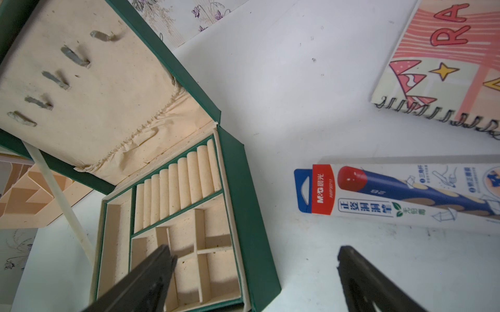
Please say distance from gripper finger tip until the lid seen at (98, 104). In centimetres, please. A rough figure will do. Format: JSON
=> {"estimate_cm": 24}
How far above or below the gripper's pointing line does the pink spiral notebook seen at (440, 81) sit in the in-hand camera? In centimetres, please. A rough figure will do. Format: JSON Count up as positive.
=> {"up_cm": 7}
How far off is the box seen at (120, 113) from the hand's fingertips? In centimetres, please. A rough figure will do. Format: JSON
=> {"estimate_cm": 22}
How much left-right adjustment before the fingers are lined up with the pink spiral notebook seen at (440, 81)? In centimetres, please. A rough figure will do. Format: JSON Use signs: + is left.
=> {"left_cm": -17}
